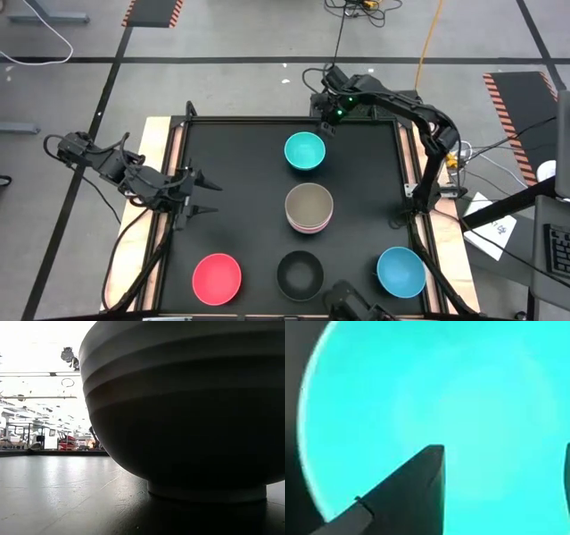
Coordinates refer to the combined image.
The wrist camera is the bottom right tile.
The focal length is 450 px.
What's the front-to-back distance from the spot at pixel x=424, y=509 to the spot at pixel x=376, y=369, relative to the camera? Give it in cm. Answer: 16.8 cm
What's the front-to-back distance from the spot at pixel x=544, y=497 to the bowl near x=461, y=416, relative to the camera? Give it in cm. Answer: 4.4 cm
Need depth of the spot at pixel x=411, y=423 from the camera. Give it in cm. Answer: 26.2 cm
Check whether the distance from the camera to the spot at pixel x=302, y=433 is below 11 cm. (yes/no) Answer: No
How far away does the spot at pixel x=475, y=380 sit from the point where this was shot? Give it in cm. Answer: 25.9 cm
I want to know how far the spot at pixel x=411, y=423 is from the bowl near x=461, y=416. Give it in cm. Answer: 2.9 cm
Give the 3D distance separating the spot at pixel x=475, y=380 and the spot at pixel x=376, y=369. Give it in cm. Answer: 5.7 cm
